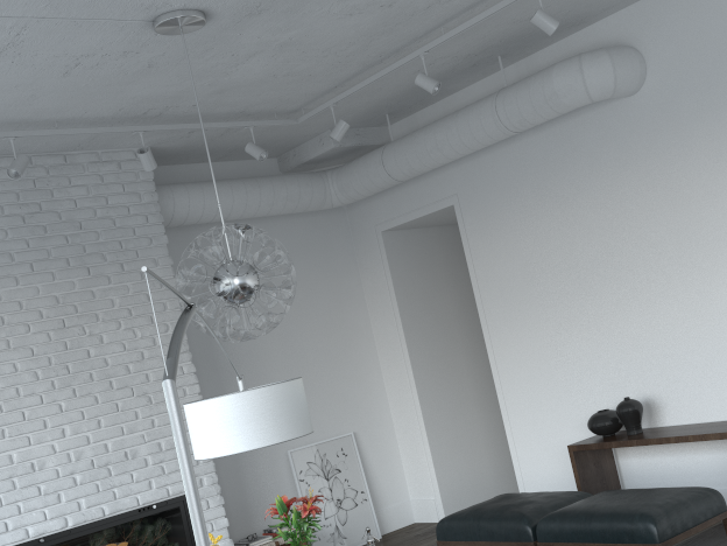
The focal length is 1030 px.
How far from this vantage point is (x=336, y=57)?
6115mm

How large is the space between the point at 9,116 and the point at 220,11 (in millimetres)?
1660

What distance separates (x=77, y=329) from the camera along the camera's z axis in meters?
6.77

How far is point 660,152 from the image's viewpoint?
6.27 meters

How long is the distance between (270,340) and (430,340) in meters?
1.36

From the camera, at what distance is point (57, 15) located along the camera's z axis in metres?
4.61

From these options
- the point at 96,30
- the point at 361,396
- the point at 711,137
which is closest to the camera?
the point at 96,30

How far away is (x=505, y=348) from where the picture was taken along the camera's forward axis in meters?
7.59

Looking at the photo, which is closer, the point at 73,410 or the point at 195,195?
the point at 73,410

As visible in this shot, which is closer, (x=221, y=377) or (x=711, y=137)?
(x=711, y=137)

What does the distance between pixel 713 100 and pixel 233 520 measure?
4.54 meters

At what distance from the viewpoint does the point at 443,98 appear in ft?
25.5

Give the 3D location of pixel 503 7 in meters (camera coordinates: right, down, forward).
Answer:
(0.76, -1.43, 5.56)

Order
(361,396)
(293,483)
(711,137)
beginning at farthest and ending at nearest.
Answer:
(361,396) → (293,483) → (711,137)

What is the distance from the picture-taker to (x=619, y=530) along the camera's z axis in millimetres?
4956

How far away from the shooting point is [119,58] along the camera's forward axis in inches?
210

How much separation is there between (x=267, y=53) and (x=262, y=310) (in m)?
1.56

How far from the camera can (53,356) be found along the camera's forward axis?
665 cm

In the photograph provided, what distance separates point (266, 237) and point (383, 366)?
4.01 metres

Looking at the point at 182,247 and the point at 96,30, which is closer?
the point at 96,30

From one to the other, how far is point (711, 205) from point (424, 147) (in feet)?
7.06

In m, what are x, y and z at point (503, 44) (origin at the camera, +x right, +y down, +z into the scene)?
(0.90, -1.46, 6.61)

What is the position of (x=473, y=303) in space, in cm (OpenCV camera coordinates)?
(97, 27, 904)
